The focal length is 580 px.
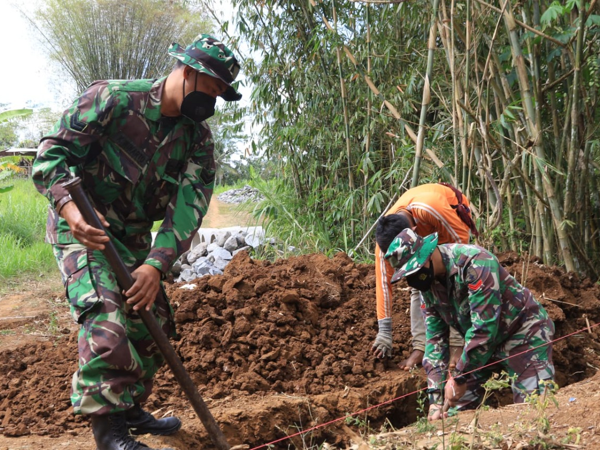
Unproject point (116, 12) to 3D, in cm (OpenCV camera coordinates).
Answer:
(-473, -547, 1497)

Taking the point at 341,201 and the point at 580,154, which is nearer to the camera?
the point at 580,154

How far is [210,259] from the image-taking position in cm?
679

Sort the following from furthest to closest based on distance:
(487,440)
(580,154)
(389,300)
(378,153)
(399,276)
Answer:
(378,153)
(580,154)
(389,300)
(399,276)
(487,440)

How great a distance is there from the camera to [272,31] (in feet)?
20.2

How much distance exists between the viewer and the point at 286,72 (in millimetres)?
6163

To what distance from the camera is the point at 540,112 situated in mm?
4162

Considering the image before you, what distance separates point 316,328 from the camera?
13.4 feet

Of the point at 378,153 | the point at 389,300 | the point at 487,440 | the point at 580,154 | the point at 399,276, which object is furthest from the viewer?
the point at 378,153

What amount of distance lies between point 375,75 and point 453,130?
1.30 metres

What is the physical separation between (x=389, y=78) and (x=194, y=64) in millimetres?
3644

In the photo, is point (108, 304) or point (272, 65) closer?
point (108, 304)

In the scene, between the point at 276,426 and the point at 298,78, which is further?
the point at 298,78

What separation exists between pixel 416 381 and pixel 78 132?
8.63 feet

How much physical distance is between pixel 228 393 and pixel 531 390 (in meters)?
1.68

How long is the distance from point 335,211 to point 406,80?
5.19 ft

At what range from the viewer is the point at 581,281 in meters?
4.54

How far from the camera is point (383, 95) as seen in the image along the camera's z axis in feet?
17.0

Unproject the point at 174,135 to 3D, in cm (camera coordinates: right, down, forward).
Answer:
(-51, -36, 236)

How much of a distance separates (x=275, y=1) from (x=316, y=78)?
86 cm

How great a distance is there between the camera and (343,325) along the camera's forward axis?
13.6ft

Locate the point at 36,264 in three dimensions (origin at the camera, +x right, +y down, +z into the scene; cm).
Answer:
(-314, 47, 692)

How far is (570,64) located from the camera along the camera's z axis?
14.2 feet
